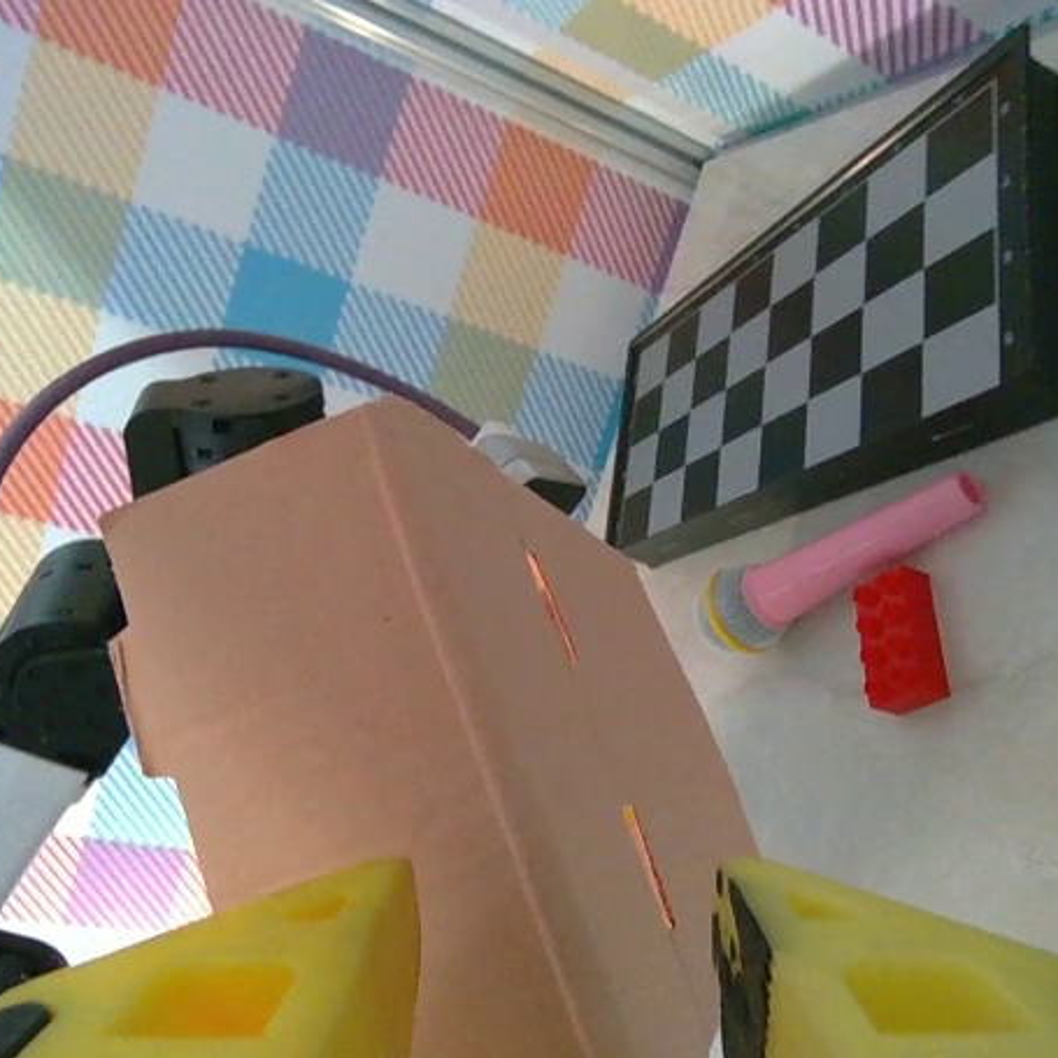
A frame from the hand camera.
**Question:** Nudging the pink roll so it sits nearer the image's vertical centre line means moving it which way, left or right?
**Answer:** left

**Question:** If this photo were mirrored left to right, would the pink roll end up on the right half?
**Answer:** no

